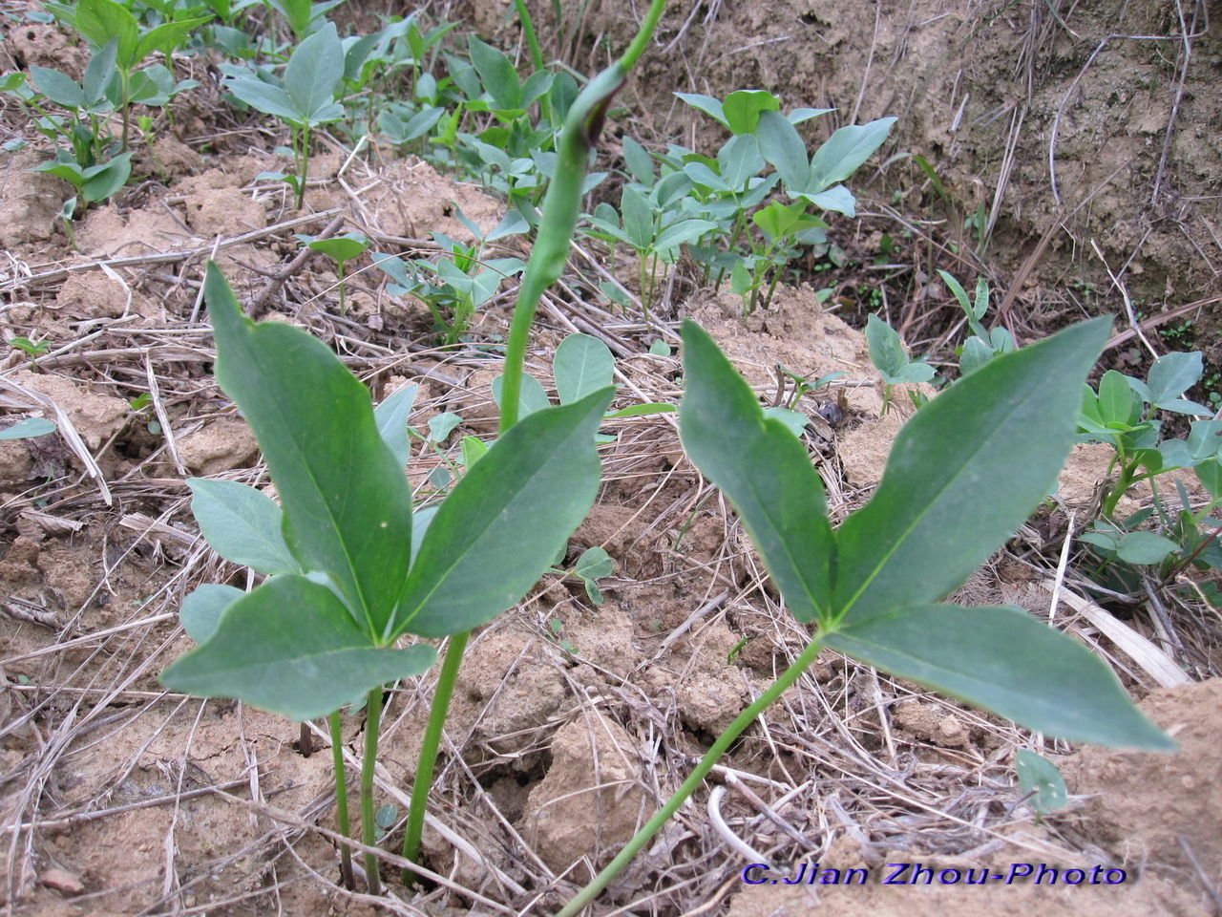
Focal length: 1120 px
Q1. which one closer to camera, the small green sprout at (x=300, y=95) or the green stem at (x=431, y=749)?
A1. green stem

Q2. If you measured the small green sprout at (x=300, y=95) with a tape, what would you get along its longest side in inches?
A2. 3.6

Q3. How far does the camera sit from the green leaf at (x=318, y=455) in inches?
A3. 10.0

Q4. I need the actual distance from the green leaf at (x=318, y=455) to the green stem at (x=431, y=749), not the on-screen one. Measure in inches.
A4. 3.1

